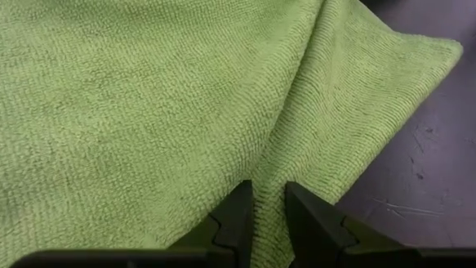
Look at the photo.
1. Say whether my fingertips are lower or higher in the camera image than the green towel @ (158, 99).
The fingertips are lower in the camera image.
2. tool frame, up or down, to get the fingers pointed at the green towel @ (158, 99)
It's up.
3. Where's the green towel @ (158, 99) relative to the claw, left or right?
Left, that's it.
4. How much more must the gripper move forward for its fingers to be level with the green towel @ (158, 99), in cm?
Roughly 2.6 cm ahead of the tips.
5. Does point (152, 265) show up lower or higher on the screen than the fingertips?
Point (152, 265) is lower in the 2D image.
